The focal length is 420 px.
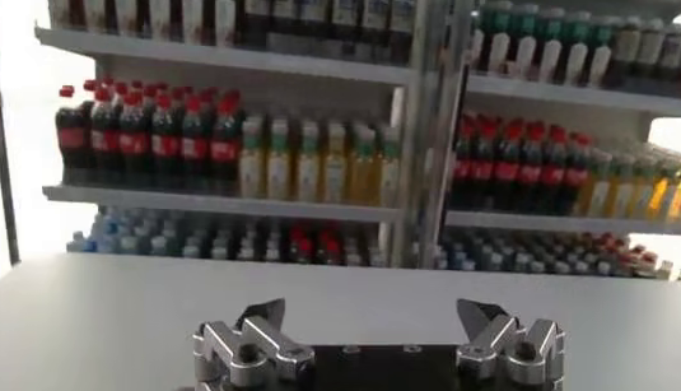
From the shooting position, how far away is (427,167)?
100.8 centimetres

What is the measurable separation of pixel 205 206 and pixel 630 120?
4.956ft

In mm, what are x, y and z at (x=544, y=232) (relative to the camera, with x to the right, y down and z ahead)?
(724, 131, 1473)

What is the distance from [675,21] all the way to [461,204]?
1088 mm

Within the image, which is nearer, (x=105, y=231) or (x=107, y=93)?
(x=107, y=93)

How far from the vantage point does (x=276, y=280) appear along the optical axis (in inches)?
20.39

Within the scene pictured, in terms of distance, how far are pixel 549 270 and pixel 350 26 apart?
2.982 feet

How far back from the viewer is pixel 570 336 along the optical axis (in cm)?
46.1

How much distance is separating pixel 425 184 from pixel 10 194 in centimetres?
94.2

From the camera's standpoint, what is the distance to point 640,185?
1.191 meters

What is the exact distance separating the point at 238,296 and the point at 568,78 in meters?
1.073

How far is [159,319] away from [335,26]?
2.756 ft

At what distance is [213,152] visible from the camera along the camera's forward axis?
1050mm

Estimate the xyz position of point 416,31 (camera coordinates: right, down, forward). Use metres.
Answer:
(0.196, -0.419, 1.078)

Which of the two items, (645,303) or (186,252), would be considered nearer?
(645,303)

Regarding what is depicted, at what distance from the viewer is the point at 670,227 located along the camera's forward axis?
3.970 ft

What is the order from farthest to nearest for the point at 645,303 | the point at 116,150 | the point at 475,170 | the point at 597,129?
the point at 597,129
the point at 475,170
the point at 116,150
the point at 645,303

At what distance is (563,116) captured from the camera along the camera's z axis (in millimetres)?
1481

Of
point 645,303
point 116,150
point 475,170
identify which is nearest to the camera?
point 645,303

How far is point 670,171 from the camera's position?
1.199 m

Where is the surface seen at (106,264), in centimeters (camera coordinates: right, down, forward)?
(-28.7, 8.4, 51.5)

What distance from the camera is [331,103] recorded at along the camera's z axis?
54.20 inches

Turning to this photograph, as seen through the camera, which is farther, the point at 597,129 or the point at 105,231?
the point at 597,129
